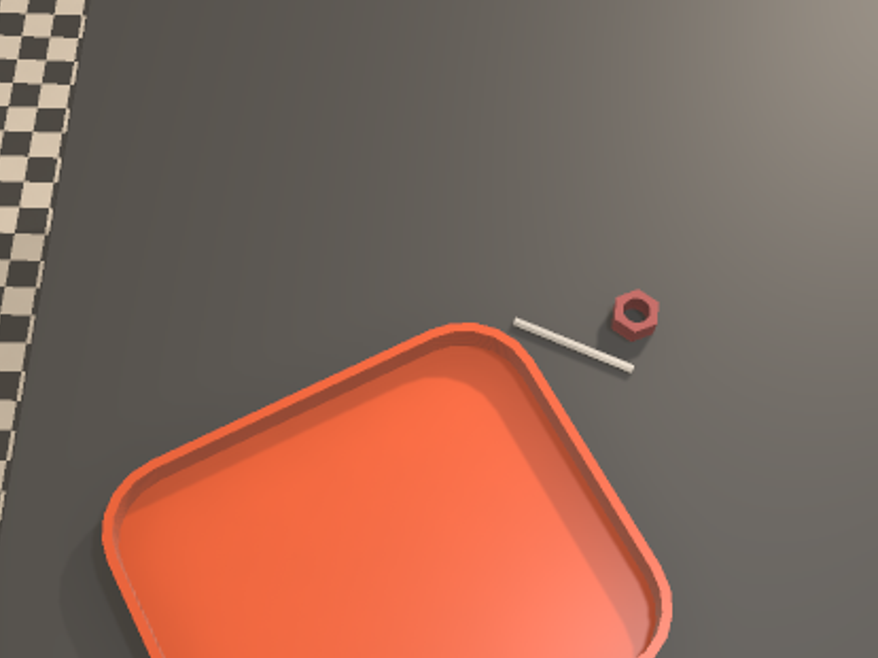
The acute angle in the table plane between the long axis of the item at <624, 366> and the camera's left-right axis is 24 degrees.
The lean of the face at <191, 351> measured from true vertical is 90 degrees.
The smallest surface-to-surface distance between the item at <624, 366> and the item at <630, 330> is 15 millimeters.
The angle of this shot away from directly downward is 27 degrees.
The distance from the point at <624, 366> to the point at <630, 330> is 22 millimeters.
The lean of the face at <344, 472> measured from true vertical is 90 degrees.
